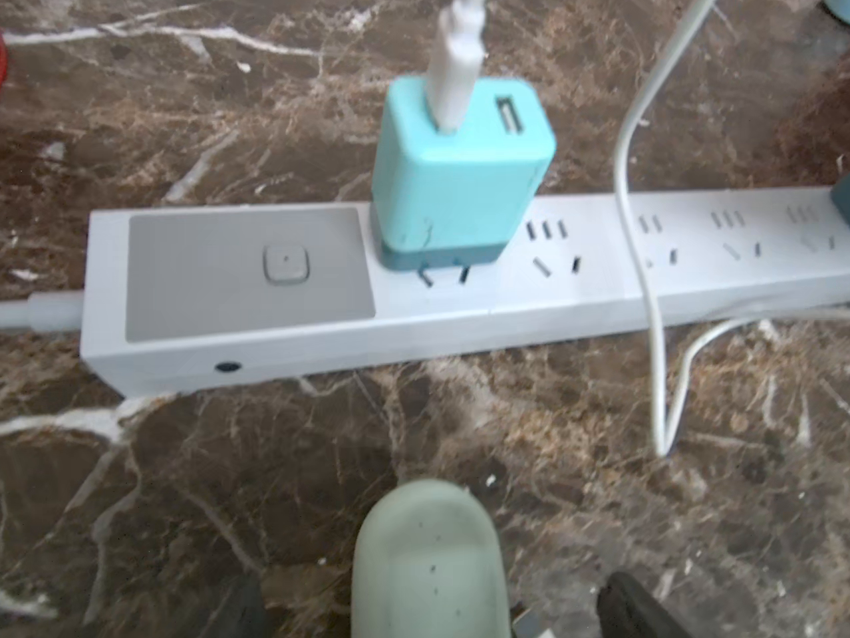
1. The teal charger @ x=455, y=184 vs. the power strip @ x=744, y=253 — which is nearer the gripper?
the teal charger
